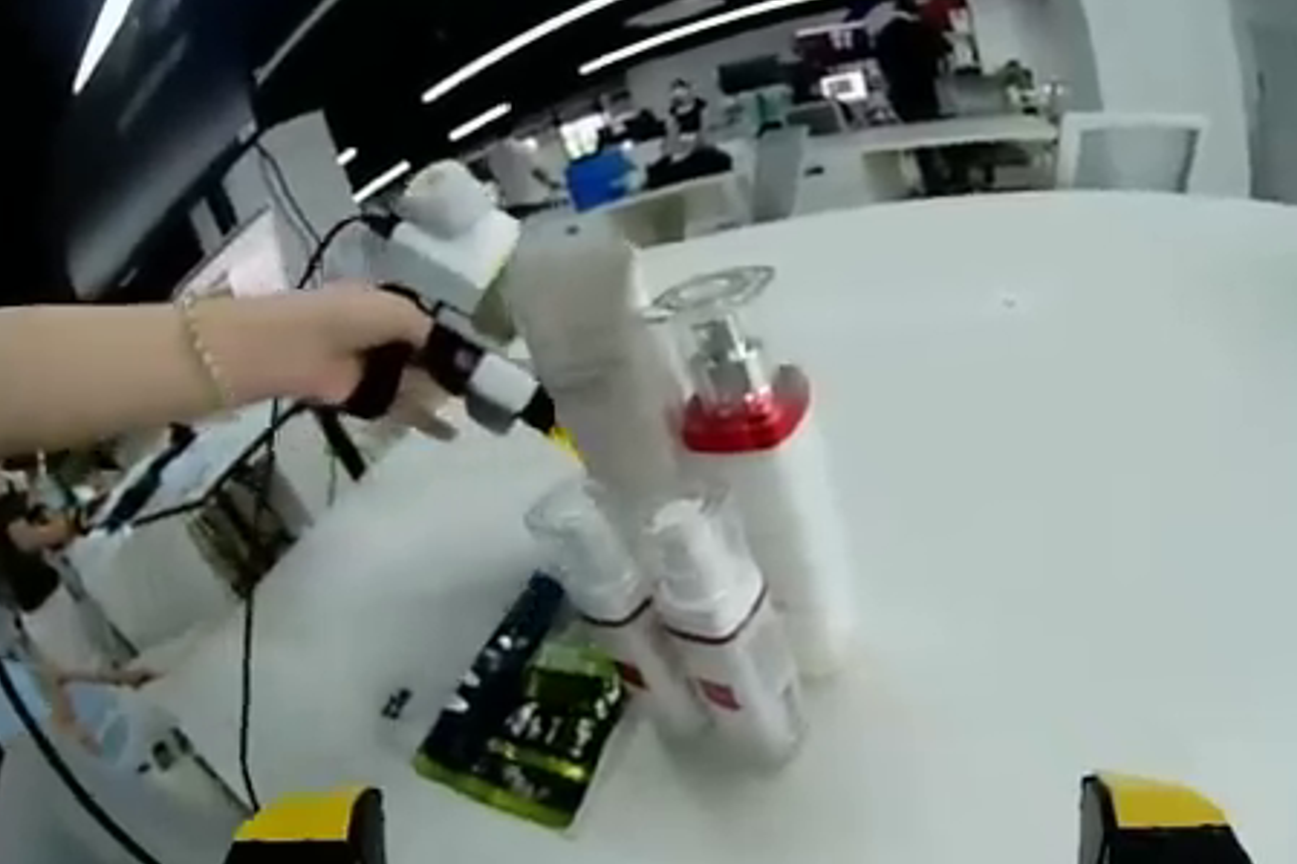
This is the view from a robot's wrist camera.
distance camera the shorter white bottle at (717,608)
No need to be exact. It's 7in away.
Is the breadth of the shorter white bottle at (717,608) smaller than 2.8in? yes
